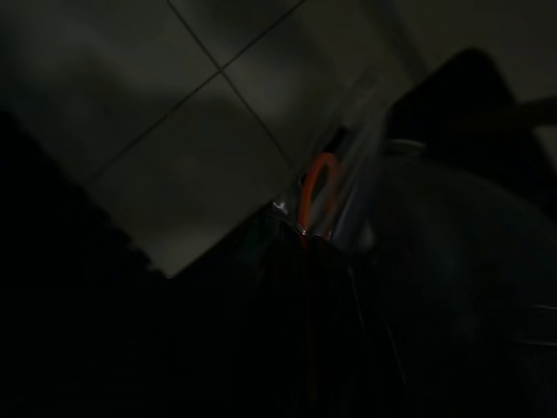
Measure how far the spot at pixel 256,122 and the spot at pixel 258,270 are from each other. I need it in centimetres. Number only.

55.0

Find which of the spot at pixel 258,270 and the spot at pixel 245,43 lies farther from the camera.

spot at pixel 245,43

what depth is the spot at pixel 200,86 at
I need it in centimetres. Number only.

59.1

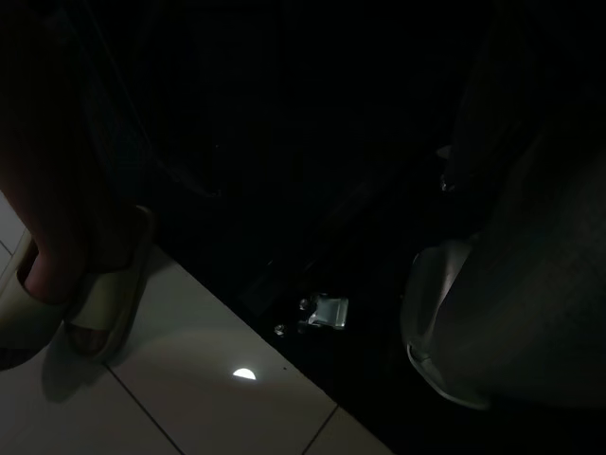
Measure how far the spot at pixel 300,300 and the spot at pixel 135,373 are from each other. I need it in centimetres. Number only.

26.9

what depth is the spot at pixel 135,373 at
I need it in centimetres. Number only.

55.1

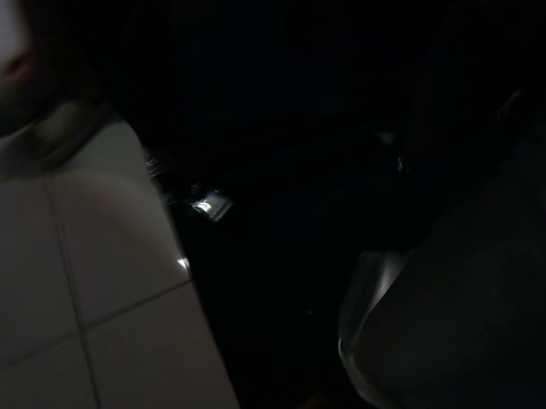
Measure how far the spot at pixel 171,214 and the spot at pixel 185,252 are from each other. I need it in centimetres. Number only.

6.8

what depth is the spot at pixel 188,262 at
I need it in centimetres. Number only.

53.1

